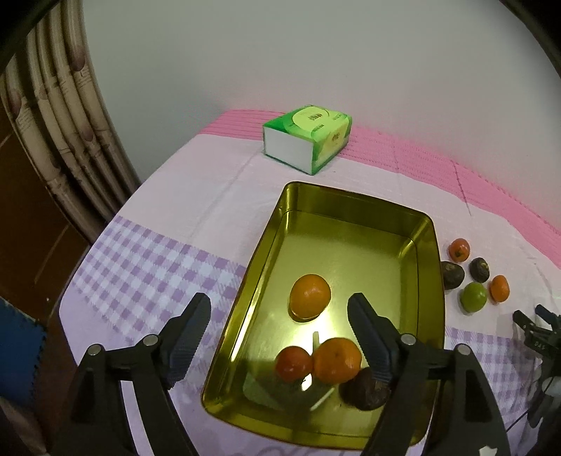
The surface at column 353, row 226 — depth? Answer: 25.2 centimeters
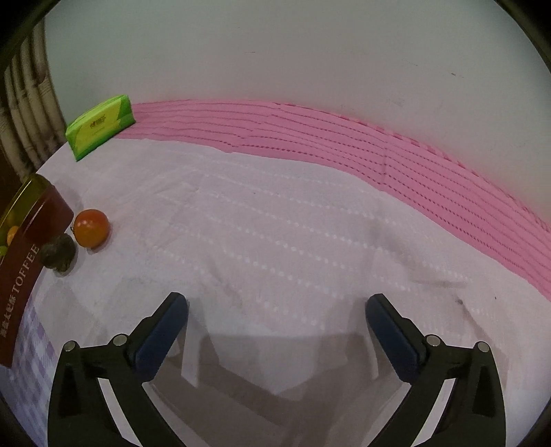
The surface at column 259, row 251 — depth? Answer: 13.3 centimeters
